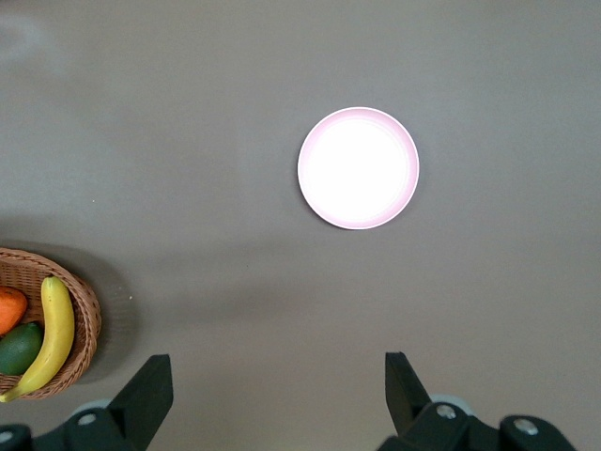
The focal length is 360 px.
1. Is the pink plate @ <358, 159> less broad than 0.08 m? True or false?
false
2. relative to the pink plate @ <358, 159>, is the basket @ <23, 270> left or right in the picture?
left
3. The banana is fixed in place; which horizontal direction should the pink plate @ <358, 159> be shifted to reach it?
left
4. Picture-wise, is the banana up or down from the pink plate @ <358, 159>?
down
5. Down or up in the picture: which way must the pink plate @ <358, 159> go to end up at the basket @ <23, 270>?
down
